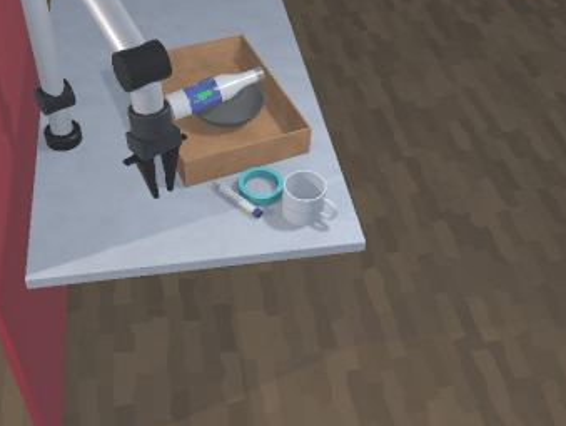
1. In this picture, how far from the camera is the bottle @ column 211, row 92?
~1.59 m
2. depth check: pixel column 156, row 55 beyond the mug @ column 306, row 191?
no
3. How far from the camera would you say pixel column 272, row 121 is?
~1.70 m
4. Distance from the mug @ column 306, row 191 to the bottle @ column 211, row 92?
~0.32 m
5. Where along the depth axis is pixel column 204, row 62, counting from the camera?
~1.82 m
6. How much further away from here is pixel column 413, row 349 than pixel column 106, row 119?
~0.57 m
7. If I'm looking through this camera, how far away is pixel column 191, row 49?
~1.77 m
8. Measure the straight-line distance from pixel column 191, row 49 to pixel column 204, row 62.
~0.06 m
